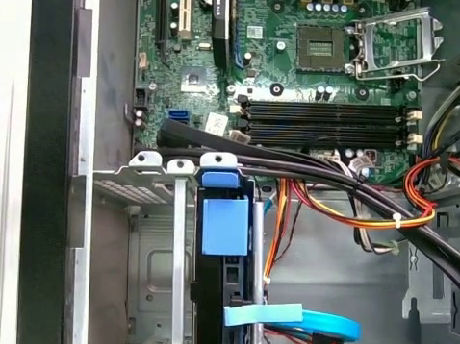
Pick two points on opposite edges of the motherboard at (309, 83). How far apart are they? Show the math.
Real size ≈ 24.5 cm
Endpoints: (135, 76), (419, 88)
Size in the image = sqrt((419 - 135)^2 + (88 - 76)^2) = 284 px
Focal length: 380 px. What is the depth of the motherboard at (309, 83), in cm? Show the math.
Distance from the camera = focal length * real size / size in the image = 380 * 24.5 / 284 = 32.8 cm
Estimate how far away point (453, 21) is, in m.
0.29
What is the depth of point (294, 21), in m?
0.33
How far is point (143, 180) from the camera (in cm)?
20.8
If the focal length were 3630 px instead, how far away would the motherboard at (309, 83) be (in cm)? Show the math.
Distance from the camera = focal length * real size / size in the image = 3630 * 24.5 / 284 = 313.2 cm
